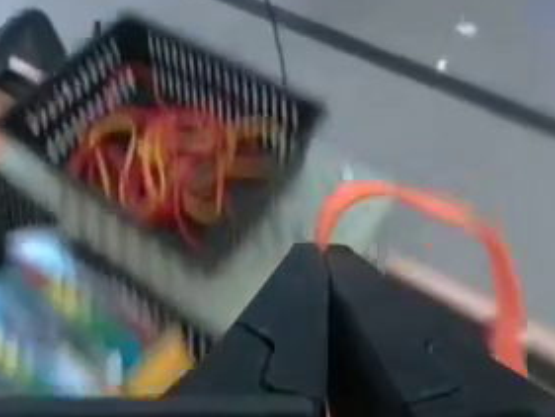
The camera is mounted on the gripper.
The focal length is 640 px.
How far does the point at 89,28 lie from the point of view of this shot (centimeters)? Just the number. 197.8
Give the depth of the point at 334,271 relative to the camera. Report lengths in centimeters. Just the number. 9.3
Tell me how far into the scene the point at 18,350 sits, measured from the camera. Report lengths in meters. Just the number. 0.219
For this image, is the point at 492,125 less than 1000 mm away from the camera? no
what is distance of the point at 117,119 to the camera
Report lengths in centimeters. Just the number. 39.3
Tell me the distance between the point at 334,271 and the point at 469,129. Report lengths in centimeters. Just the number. 164.2
